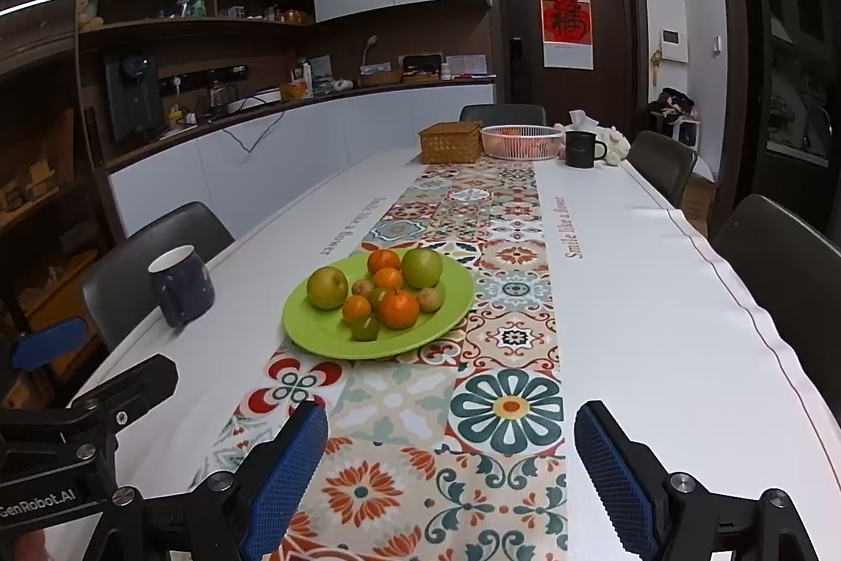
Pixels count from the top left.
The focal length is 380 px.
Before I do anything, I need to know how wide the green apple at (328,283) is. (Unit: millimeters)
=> 48 mm
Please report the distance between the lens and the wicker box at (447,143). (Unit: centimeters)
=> 99.1 cm
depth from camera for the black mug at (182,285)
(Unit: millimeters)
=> 405 mm
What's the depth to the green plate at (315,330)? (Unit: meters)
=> 0.381 m
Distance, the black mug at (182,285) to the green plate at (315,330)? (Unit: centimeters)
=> 21.8 cm
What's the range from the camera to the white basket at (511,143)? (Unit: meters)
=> 0.986 m
